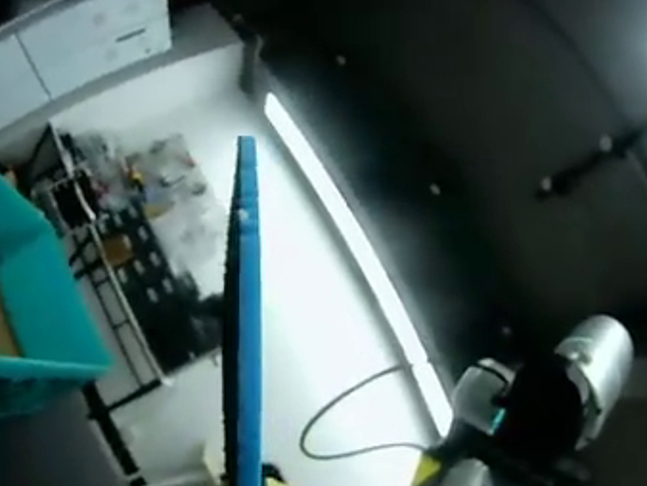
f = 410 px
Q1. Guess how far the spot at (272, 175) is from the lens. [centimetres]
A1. about 365.1 centimetres

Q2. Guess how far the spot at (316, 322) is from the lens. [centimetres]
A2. about 327.4 centimetres

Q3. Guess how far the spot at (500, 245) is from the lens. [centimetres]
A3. about 289.7 centimetres

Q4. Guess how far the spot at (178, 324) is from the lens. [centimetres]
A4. about 259.7 centimetres

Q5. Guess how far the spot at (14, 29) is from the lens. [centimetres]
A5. about 185.5 centimetres

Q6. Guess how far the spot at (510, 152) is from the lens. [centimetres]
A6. about 248.3 centimetres

